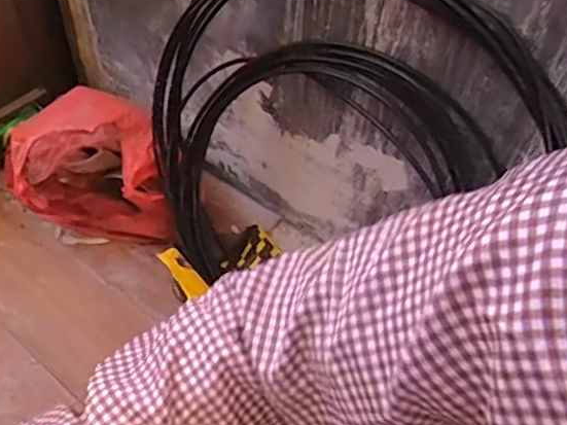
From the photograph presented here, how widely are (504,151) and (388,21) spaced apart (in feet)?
0.806

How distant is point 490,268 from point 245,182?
1147 mm

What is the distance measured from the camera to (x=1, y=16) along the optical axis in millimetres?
1328

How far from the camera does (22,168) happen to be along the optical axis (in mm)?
1176

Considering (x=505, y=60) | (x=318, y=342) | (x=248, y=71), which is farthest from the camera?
(x=248, y=71)

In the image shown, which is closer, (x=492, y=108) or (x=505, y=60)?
(x=505, y=60)

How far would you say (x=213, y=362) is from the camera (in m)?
0.359

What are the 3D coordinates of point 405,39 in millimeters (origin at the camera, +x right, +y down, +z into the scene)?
(171, -243, 875)

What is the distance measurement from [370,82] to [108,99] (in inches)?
22.44

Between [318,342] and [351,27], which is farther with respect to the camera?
[351,27]

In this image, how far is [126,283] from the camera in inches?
48.30

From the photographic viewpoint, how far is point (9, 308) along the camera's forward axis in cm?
116.4

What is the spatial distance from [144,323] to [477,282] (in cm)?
104.5

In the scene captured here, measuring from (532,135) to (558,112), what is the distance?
0.218ft

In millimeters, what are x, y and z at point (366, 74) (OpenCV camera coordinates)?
(126, -209, 940)

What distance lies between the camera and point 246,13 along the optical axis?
1.042m

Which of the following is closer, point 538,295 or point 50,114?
point 538,295

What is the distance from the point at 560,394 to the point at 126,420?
0.241 m

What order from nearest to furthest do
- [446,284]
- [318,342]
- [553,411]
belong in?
1. [553,411]
2. [446,284]
3. [318,342]

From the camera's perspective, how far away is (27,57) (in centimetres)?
141.2

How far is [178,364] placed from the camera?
1.196 ft

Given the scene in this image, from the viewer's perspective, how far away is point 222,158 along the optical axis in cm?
136.3

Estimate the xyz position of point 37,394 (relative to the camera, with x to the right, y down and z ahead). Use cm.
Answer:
(-43.6, 32.3, 106.4)
